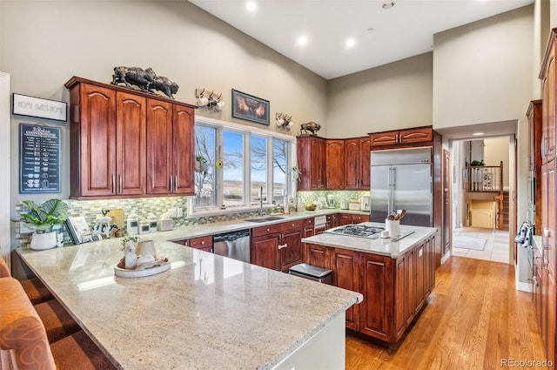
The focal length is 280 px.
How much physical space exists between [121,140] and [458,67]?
16.3 feet

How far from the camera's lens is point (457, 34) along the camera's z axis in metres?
4.48

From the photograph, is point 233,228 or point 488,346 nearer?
point 488,346

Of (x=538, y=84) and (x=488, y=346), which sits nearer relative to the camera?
(x=488, y=346)

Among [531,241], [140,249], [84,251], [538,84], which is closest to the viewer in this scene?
[140,249]

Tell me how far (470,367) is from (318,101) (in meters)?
5.38

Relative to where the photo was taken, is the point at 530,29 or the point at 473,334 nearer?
the point at 473,334

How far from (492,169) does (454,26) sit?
24.5 feet

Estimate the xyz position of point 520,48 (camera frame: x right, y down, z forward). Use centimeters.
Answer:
(347, -196, 399)

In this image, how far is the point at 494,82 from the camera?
4.14m

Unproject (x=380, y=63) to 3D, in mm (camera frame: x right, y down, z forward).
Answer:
(2124, -2530, 5781)

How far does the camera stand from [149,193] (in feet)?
9.93

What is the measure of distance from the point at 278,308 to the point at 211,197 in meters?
3.20

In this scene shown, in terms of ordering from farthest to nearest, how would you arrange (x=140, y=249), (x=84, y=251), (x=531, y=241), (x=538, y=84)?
(x=538, y=84) → (x=531, y=241) → (x=84, y=251) → (x=140, y=249)

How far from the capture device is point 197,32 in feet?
13.0

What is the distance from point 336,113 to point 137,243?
18.3 feet

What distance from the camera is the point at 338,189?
19.7 feet

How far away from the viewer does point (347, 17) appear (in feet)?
13.8

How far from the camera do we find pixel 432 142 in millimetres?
4727

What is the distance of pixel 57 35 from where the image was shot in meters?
2.71

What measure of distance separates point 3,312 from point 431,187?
516 cm

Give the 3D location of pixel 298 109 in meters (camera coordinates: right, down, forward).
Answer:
(0.41, -1.57, 5.77)

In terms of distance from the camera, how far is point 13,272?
7.97 ft
